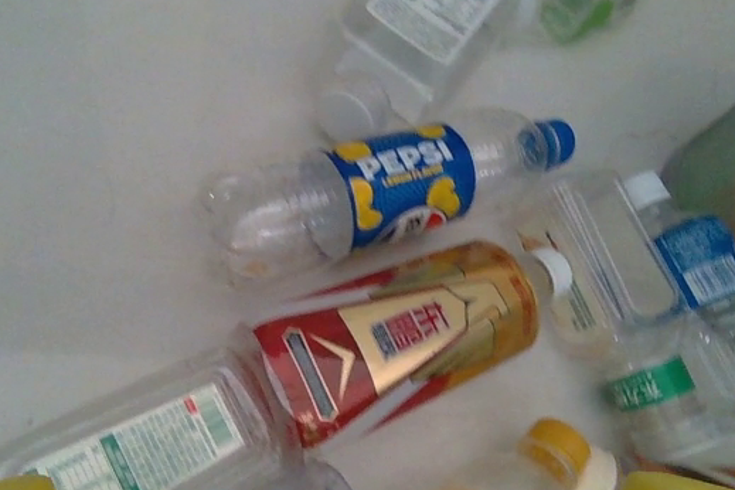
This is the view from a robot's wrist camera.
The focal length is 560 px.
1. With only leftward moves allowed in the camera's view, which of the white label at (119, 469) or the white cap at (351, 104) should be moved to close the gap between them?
The white cap
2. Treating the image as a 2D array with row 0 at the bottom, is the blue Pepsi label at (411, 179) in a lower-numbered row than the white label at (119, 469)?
No
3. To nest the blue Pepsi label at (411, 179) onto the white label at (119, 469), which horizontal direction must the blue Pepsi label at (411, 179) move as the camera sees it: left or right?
Left
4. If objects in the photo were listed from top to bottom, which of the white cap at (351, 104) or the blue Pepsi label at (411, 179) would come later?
The blue Pepsi label
